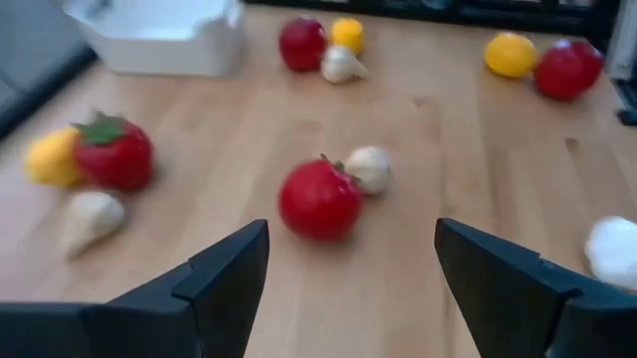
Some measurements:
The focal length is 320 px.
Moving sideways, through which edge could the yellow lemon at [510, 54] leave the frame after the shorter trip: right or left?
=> right
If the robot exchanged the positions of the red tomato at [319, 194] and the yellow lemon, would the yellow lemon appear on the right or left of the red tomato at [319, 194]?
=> left
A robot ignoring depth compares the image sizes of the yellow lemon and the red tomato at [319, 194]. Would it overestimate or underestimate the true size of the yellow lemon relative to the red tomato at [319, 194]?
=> underestimate
